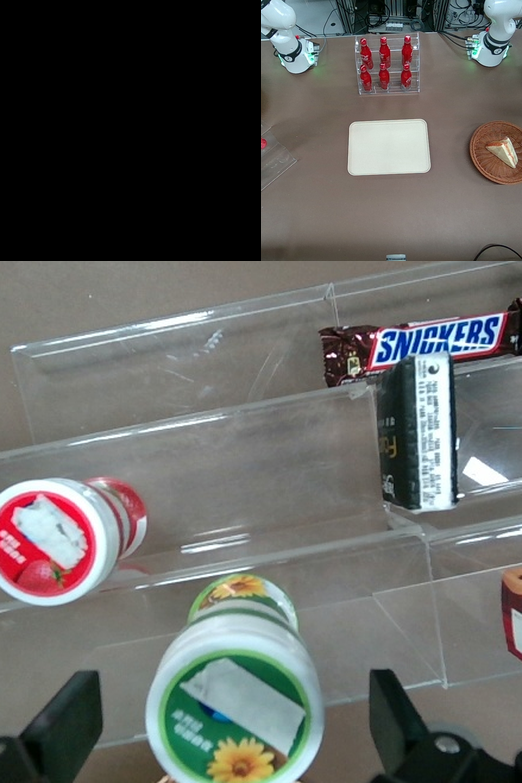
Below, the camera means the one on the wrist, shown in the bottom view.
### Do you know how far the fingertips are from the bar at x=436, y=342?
25.8 cm.

